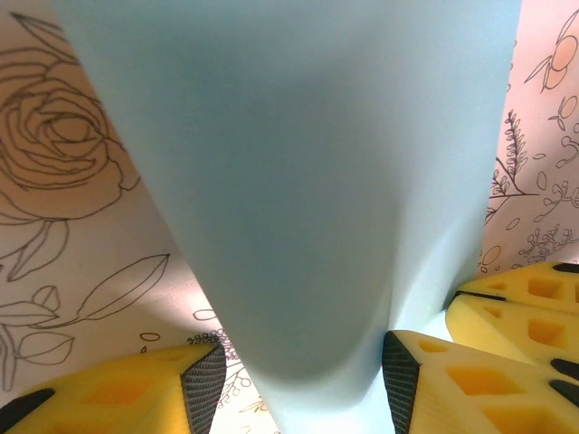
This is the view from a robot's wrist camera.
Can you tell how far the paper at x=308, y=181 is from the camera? 7.0 centimeters
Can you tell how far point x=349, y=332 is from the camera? 9.7 centimeters
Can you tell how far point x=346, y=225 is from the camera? 8.0 centimeters
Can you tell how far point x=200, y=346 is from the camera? 8.4 centimeters
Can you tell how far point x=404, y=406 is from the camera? 7.7 centimeters
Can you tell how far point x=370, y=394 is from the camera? 12.1 centimeters
